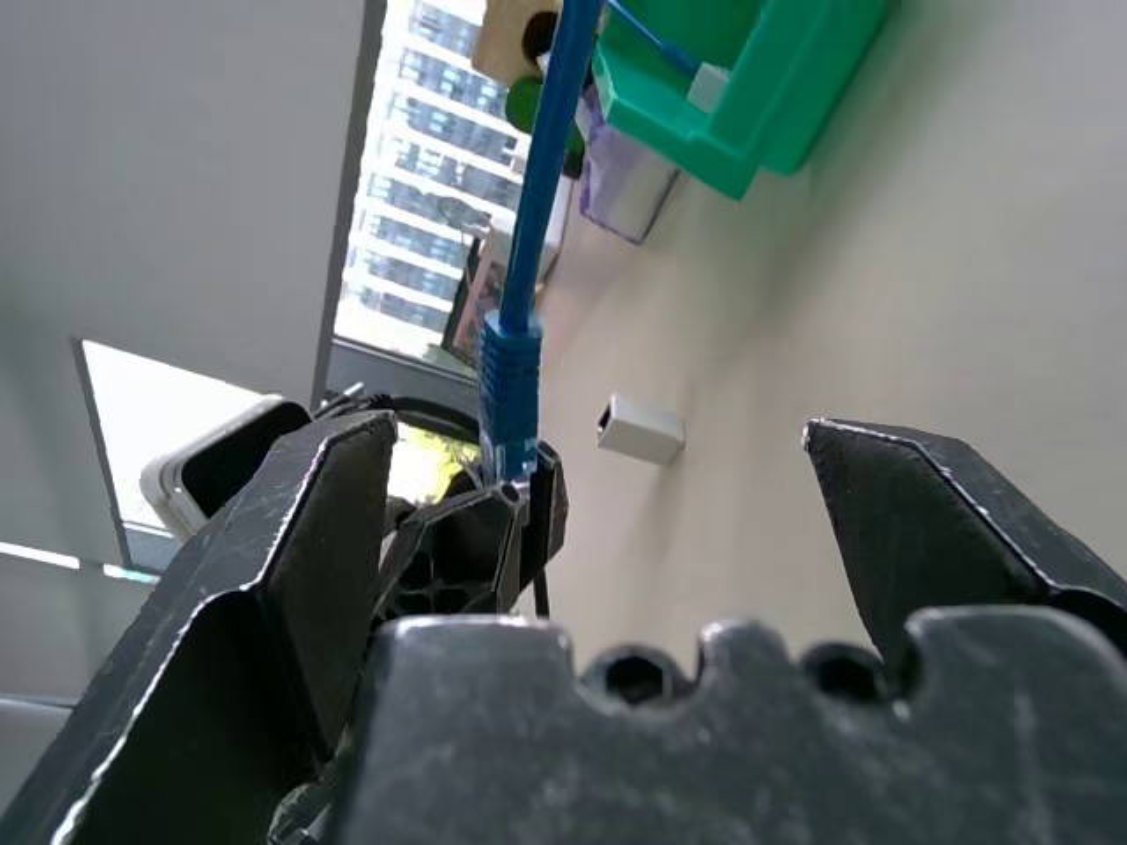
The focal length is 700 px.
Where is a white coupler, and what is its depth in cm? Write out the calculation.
Position in the image: (638, 430)
Opposite edges: (633, 457), (649, 407)
Apparent size = sqrt((649 - 633)^2 + (457 - 407)^2) = 52 px
Real size ≈ 2.3 cm
Depth = focal length * real size / apparent size = 700 * 2.3 / 52 = 31.0 cm
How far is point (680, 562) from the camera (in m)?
0.270
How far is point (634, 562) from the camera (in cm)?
31.4
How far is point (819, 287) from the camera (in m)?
0.234
